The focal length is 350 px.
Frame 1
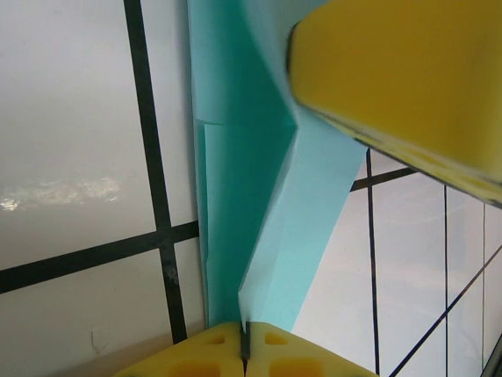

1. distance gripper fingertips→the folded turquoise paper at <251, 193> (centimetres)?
4.0 cm
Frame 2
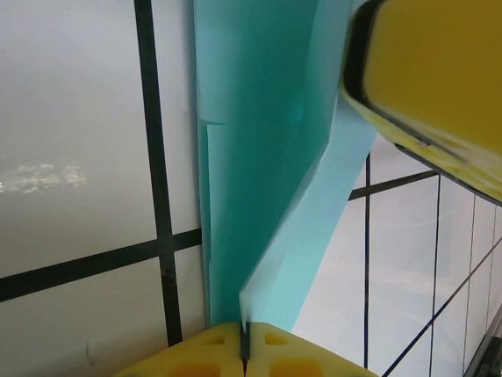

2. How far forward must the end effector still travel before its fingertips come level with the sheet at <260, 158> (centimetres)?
2.2 cm
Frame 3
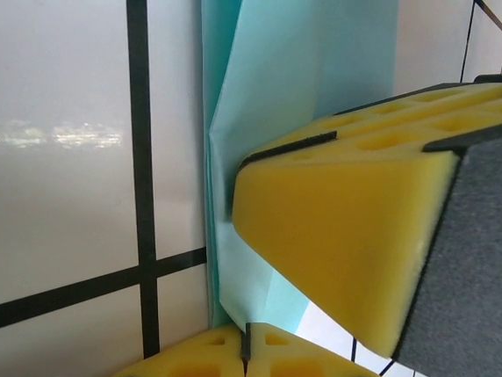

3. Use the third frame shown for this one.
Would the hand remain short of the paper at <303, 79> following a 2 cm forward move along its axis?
yes
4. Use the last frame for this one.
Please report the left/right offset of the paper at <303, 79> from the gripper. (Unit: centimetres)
1.6 cm right
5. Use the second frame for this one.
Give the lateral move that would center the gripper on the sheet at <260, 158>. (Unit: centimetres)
0.4 cm right
